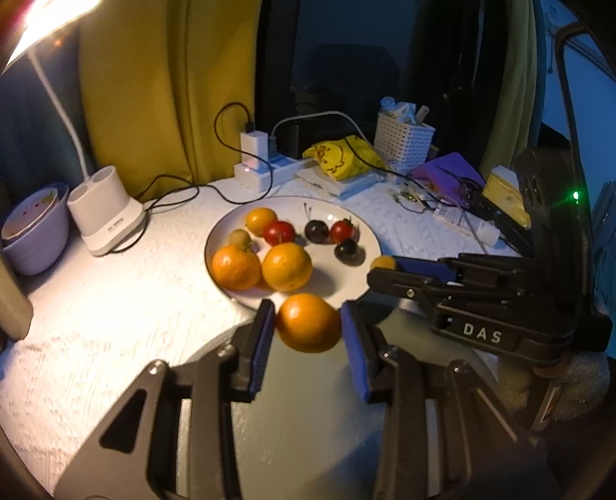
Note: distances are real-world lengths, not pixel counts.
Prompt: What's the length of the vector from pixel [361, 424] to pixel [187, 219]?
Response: around 311 mm

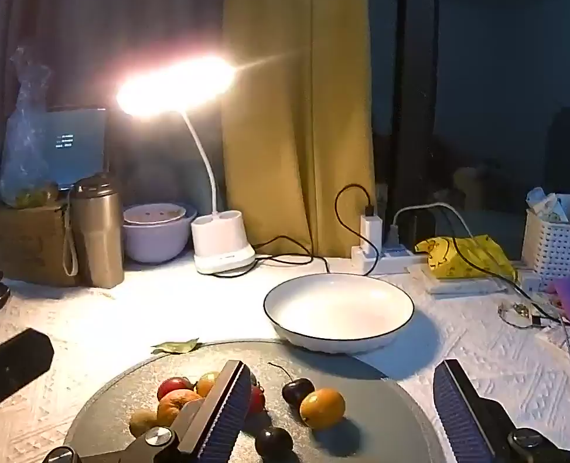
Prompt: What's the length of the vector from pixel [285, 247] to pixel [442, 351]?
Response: around 372 mm

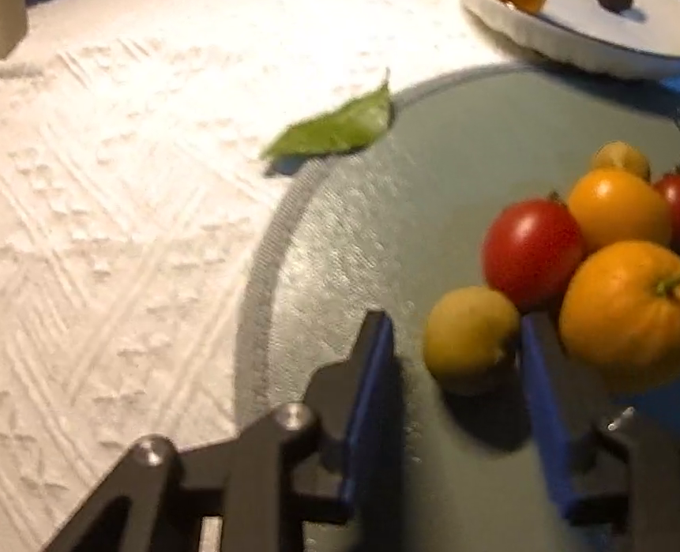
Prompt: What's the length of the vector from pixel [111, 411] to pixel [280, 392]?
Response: around 51 mm

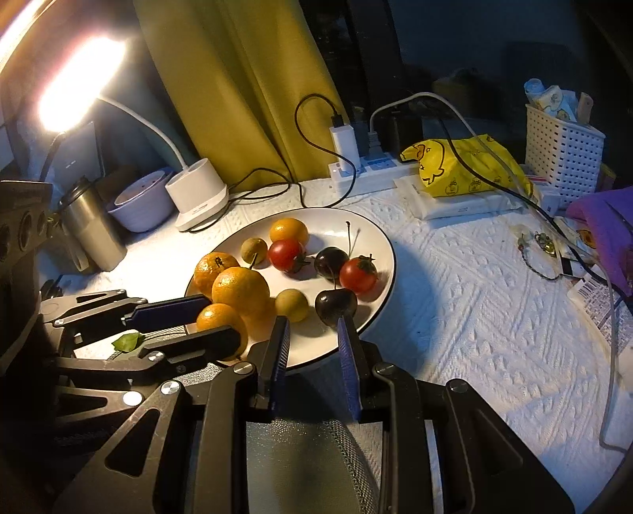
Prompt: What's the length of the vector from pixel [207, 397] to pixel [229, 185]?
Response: around 408 mm

